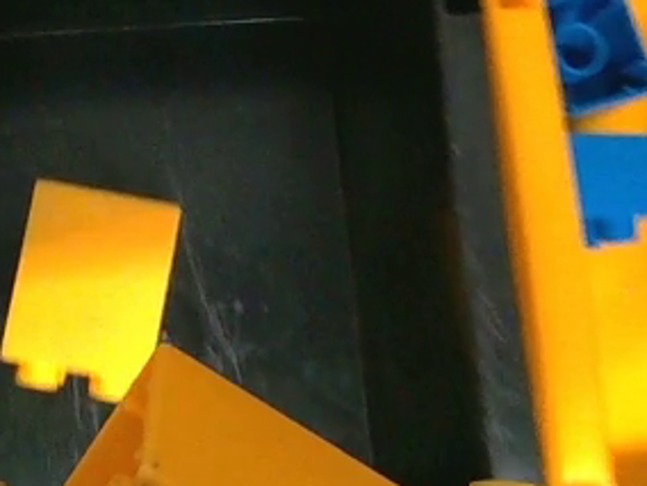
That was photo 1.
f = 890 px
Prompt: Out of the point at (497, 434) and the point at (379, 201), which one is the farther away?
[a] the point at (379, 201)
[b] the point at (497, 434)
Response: a

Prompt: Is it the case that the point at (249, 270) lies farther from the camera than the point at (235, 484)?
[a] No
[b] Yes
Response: b

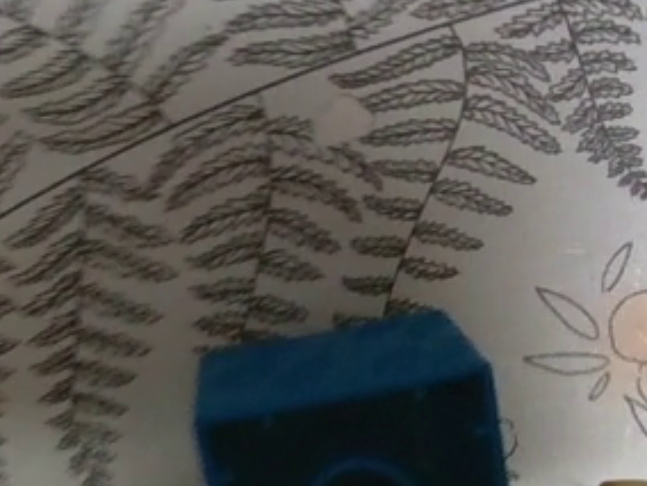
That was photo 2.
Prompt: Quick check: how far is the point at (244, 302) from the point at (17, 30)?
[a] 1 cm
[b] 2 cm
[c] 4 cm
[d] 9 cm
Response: c

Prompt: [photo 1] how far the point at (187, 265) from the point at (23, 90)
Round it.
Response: 6 cm

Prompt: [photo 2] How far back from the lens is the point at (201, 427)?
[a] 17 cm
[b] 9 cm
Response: b

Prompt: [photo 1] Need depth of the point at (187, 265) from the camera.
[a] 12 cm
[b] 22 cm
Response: b

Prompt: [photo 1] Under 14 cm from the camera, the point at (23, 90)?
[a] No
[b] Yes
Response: a

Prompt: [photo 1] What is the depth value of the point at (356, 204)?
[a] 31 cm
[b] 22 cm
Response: b

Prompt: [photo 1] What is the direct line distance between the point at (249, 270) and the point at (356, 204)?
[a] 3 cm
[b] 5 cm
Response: a

